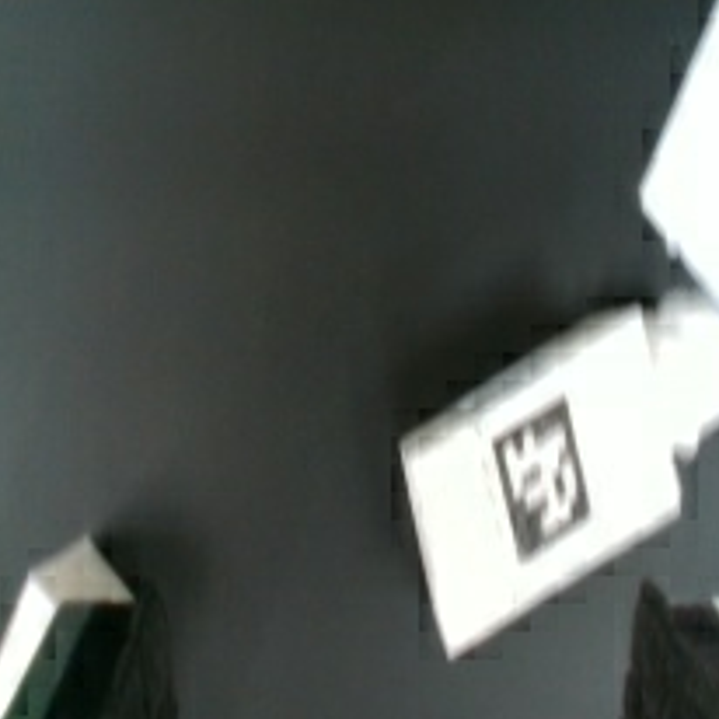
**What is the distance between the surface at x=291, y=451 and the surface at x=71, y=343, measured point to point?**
69 millimeters.

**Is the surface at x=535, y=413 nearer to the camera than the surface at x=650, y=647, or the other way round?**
The surface at x=650, y=647.

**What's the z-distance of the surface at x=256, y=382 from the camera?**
169 millimeters.

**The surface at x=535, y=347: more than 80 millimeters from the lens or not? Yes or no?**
Yes.

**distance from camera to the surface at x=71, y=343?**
170 millimeters.

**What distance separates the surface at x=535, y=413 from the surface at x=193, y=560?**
103 millimeters.

